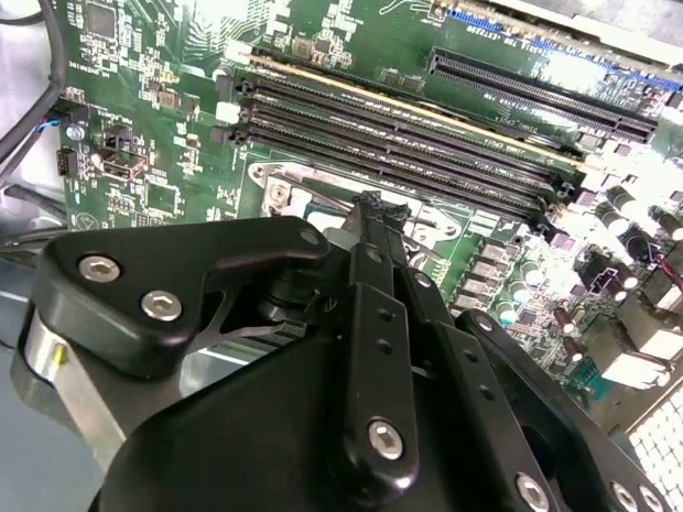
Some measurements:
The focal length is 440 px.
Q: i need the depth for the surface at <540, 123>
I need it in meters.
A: 0.177
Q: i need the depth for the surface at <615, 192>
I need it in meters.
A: 0.189
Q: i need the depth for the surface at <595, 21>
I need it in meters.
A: 0.098
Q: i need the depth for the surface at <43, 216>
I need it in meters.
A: 0.251
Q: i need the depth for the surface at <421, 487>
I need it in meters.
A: 0.066
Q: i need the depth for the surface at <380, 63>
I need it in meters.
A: 0.172
